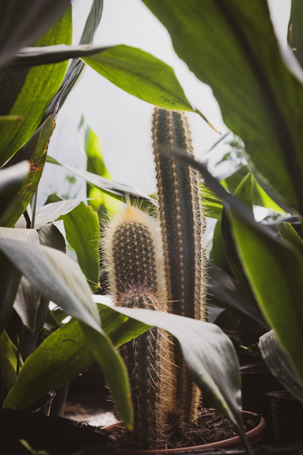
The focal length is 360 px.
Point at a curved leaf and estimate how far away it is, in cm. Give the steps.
Pixel: (142, 77)
Edge pixels: (84, 57), (212, 127)
Size in the image = sqrt((212 - 84)**2 + (127 - 57)**2) = 146 px
Physical size ~ 11.2 cm
Distance = focal length * physical size / size in the image = 360 * 11.2 / 146 = 27.6 cm
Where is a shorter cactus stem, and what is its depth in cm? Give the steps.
Pixel: (147, 294)
Edge pixels: (129, 205), (152, 447)
Size in the image = sqrt((152 - 129)**2 + (447 - 205)**2) = 243 px
Physical size ~ 25.6 cm
Distance = focal length * physical size / size in the image = 360 * 25.6 / 243 = 37.9 cm
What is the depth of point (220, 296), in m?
0.474
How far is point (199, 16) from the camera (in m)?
0.219
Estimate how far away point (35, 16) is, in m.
0.181
